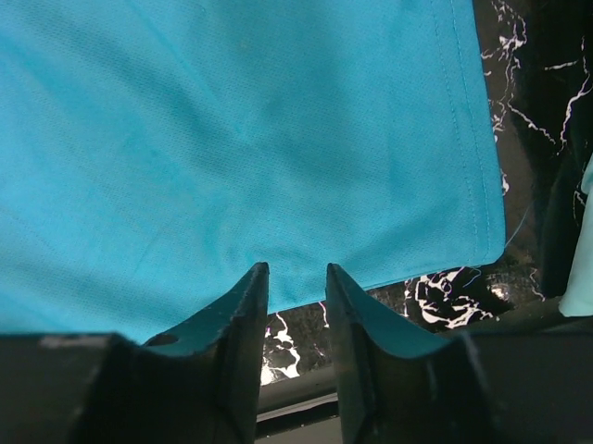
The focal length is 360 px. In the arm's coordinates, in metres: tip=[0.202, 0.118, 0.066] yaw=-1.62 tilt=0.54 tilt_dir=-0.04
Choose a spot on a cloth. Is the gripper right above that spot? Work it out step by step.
Cloth: pixel (188, 141)
Going straight down, the gripper lands at: (297, 227)
Offset right in the picture ~ -0.055 m
Offset up in the picture ~ 0.048 m
Picture right, in the arm's axes = (cos(yaw), sin(yaw)) = (cos(-1.62), sin(-1.62)) = (-0.049, -0.999)
Picture up, in the arm's axes = (-sin(yaw), cos(yaw)) = (0.999, -0.049)
Move = offset right * picture right + offset up * picture up = -0.055 * (-0.049, -0.999) + 0.048 * (0.999, -0.049) = (0.051, 0.053) m
New position = tip + move = (0.202, 0.118) + (0.051, 0.053) = (0.253, 0.171) m
Distance to move = sqrt(0.051**2 + 0.053**2) = 0.074 m
Lined up (within 0.02 m)? 0.074 >= 0.02, so no
